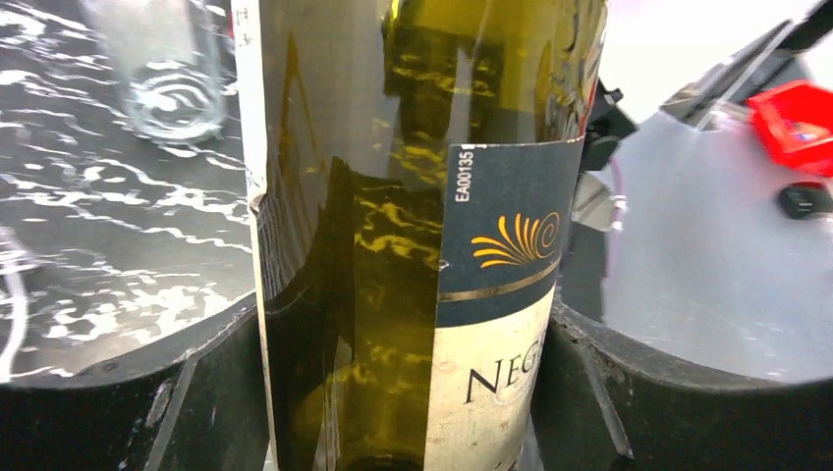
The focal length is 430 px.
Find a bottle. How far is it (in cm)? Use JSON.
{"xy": [417, 98], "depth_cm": 6.2}
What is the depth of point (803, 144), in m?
0.669
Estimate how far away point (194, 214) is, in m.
0.397
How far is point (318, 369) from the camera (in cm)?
8.1
